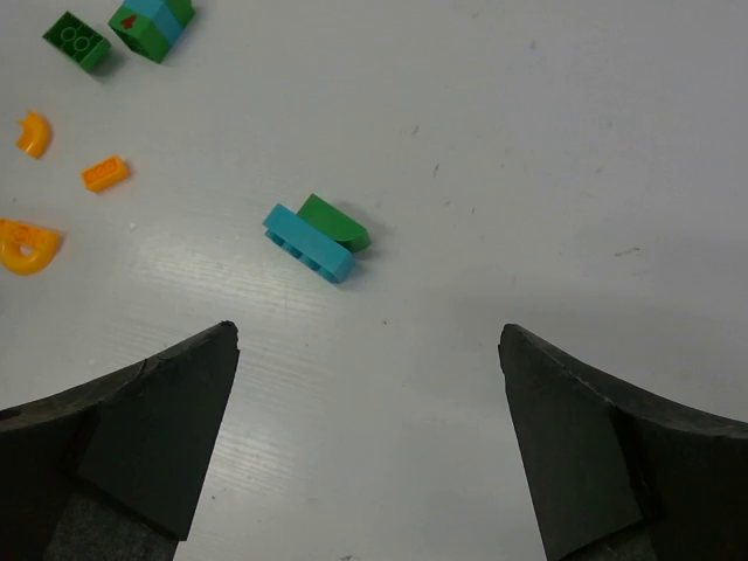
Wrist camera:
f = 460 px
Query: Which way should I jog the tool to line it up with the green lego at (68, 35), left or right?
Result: It's left for the green lego at (68, 35).
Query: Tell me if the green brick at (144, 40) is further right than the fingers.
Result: No.
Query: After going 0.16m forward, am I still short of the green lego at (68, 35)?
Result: Yes.
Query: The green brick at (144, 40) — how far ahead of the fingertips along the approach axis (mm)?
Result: Approx. 298mm.
